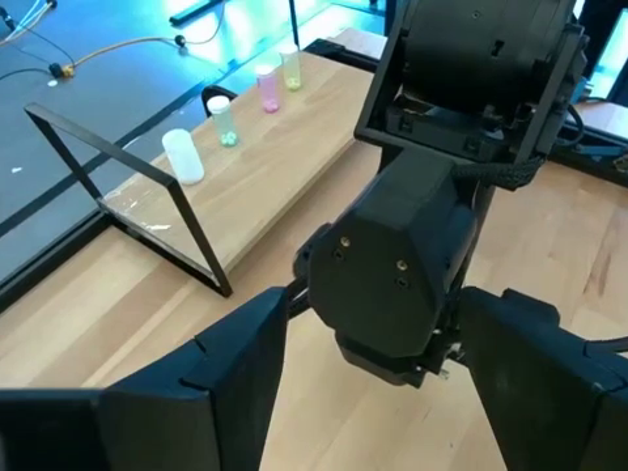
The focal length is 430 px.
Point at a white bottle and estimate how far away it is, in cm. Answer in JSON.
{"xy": [177, 141], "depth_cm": 47.8}
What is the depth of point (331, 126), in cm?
57.6
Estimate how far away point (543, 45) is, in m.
0.17
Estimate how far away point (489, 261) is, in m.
0.49
